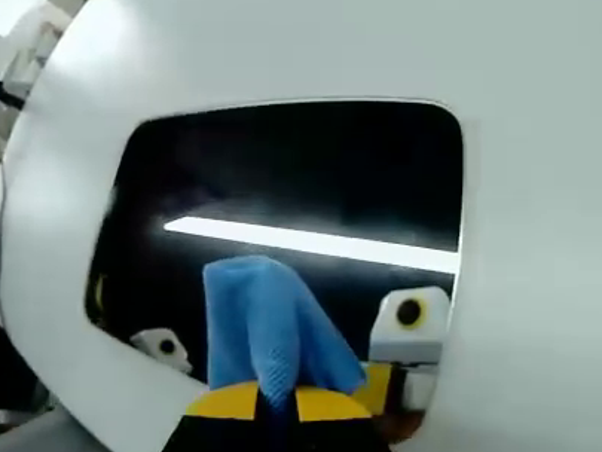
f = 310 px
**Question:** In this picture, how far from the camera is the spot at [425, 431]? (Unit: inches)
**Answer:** about 4 inches

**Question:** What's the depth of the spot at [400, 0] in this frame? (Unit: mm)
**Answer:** about 171 millimetres

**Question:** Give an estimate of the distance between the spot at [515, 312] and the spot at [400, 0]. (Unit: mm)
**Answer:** about 203 millimetres

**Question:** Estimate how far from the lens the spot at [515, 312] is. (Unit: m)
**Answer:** about 0.11 metres

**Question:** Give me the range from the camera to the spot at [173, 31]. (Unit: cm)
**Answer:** about 25 centimetres

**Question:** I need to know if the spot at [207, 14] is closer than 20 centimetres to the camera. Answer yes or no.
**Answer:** no

